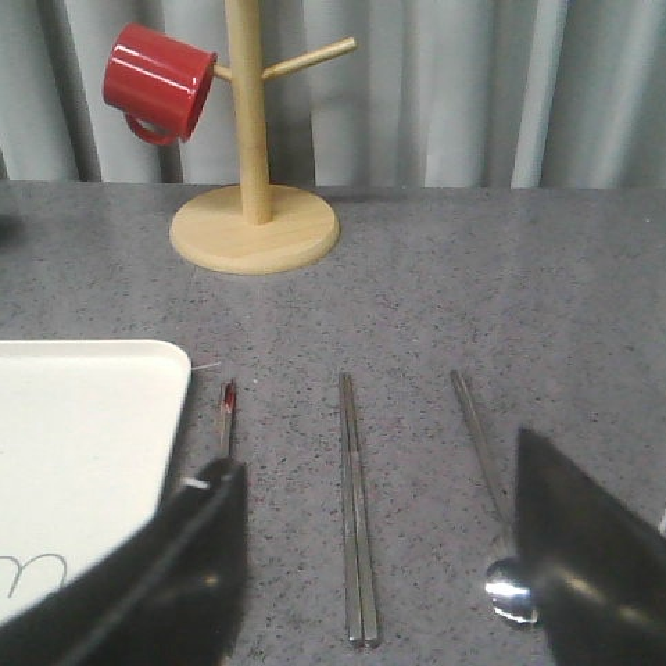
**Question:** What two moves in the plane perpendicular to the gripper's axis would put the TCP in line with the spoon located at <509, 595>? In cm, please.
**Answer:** 6.3 centimeters right and 17.5 centimeters down.

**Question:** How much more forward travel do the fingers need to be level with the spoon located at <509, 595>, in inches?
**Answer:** 6.7 inches.

